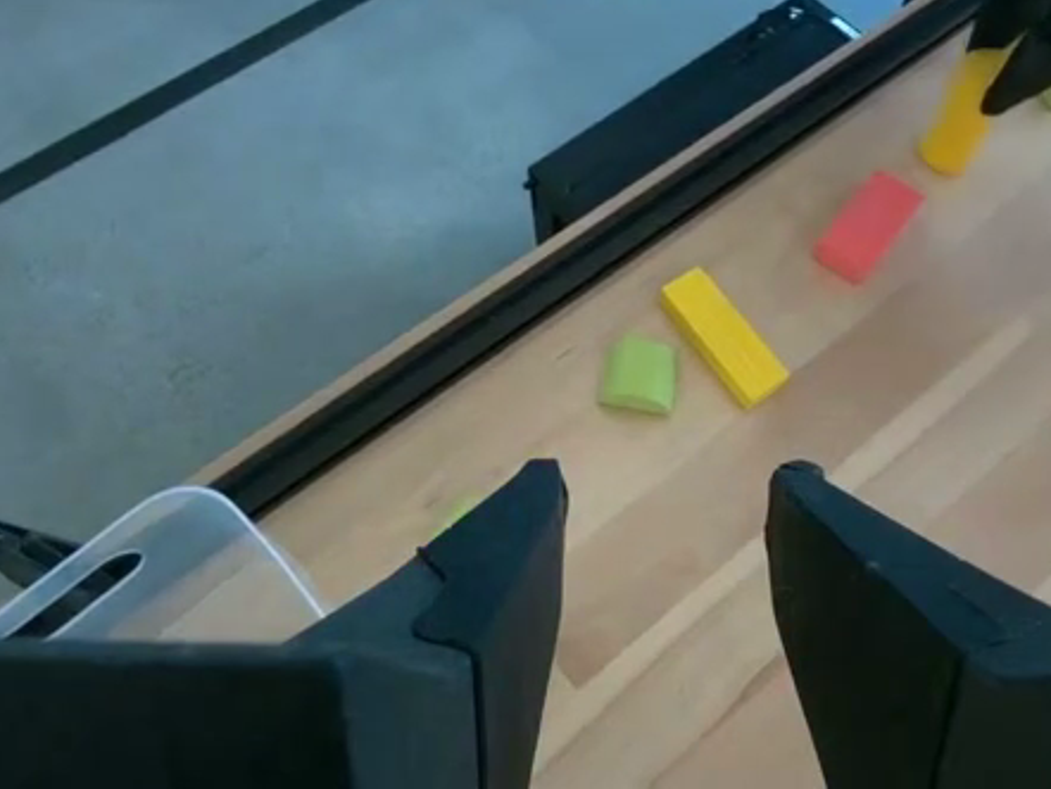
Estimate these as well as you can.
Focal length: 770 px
Measured from the camera, the green block at column 638, row 374 is 14 in away.
The yellow block at column 724, row 333 appears at a camera distance of 15 in.
